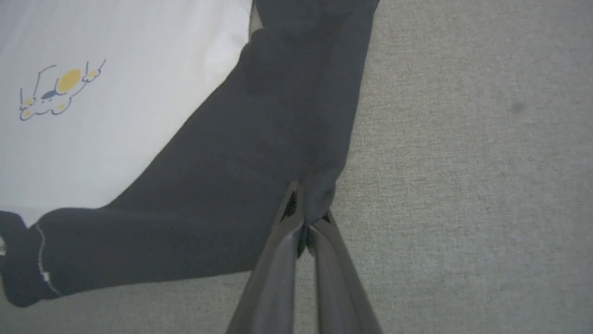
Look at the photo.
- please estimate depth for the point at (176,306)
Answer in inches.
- I'd say 5.1 in.
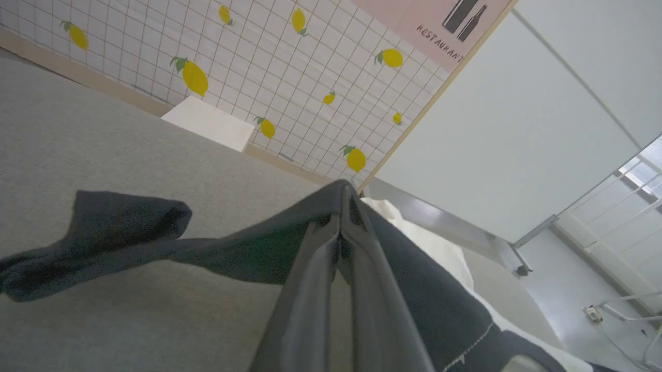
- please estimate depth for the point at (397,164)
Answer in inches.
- I'd say 47.1 in.
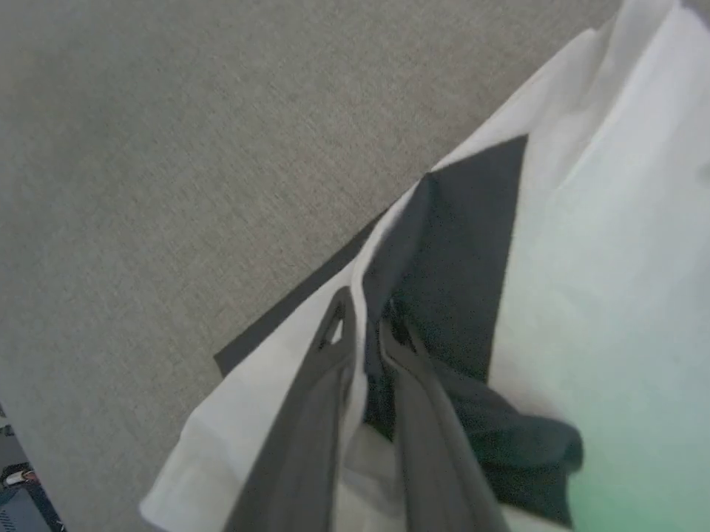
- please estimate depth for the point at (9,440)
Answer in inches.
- I'd say 6.2 in.
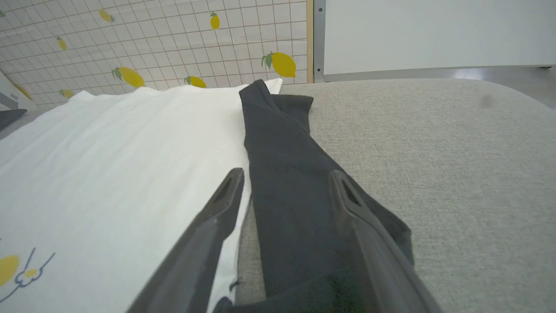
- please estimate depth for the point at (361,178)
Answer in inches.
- I'd say 6.2 in.
